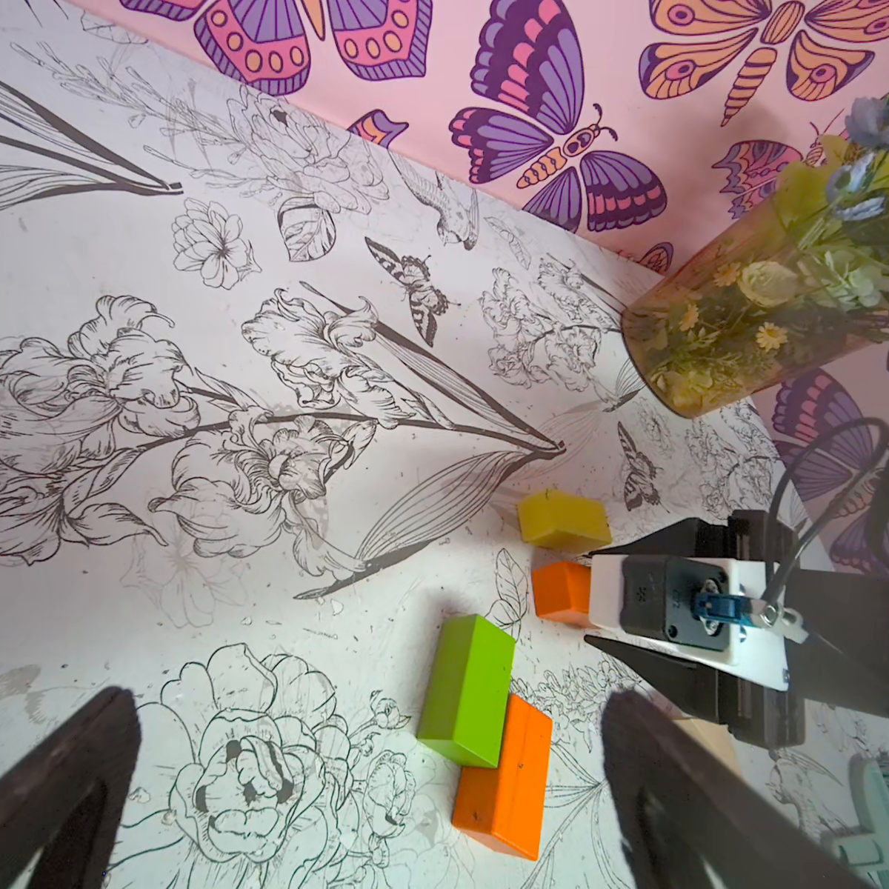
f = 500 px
* **TCP correction for the orange brick seen at (x=498, y=816):** 5.7 cm right and 16.1 cm down
* **finger-to-yellow block seen at (x=562, y=520) gap:** 27.2 cm
* **distance camera to the orange brick seen at (x=498, y=816):** 22.8 cm
* **fingertips to the green brick seen at (x=468, y=690):** 17.2 cm
